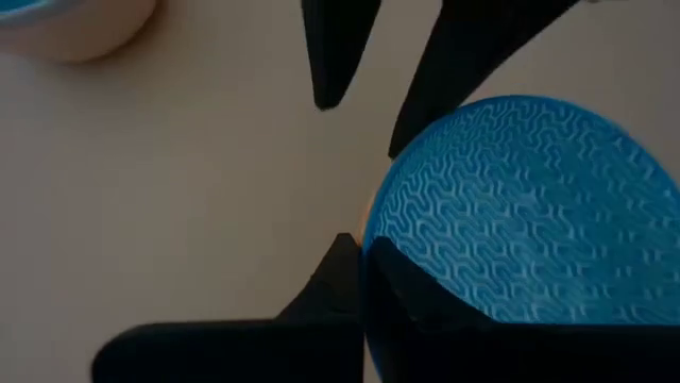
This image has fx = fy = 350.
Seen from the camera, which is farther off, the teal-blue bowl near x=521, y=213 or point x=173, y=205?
It would be point x=173, y=205.

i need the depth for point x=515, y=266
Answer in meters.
Depth: 0.138 meters.

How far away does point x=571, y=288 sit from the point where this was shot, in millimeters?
I'd say 136 millimeters.

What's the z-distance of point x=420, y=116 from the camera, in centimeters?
Approximately 12.0 centimeters.

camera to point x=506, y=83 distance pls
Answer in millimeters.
Point x=506, y=83 sits about 294 millimeters away.

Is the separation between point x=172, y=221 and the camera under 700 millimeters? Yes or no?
yes

